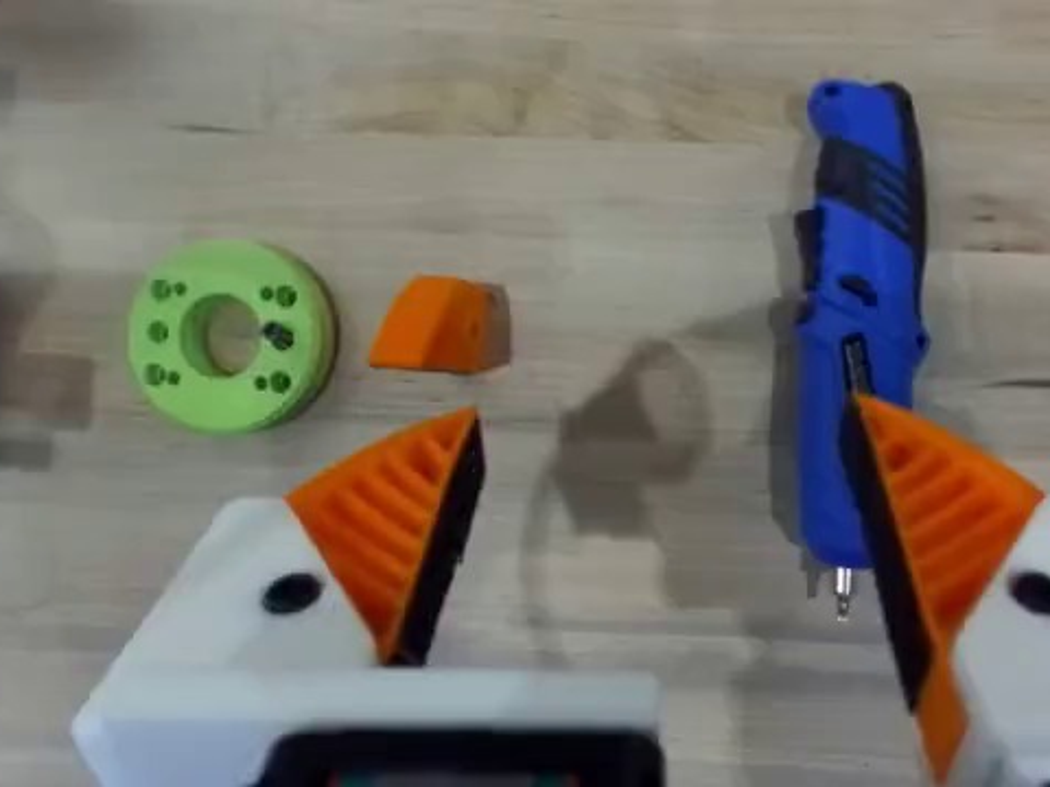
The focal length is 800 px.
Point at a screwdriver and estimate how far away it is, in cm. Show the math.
Location: (856, 307)
Endpoints: (797, 348), (928, 348)
Size in pixels = 928 - 797 = 131 px
True size ≈ 5.6 cm
Depth = focal length × true size / size in pixels = 800 × 5.6 / 131 = 34.2 cm
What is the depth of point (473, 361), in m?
0.346
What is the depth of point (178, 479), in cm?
37.9
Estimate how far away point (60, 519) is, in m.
0.382
